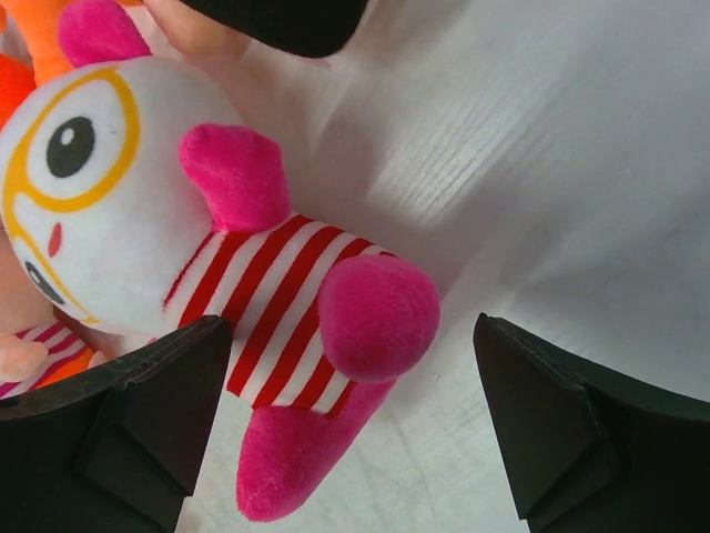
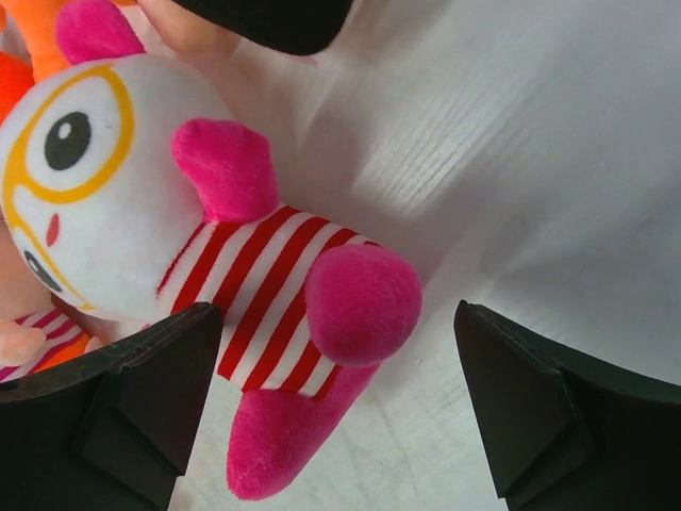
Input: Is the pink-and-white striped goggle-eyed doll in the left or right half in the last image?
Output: left
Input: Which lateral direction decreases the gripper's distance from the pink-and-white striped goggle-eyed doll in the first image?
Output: left
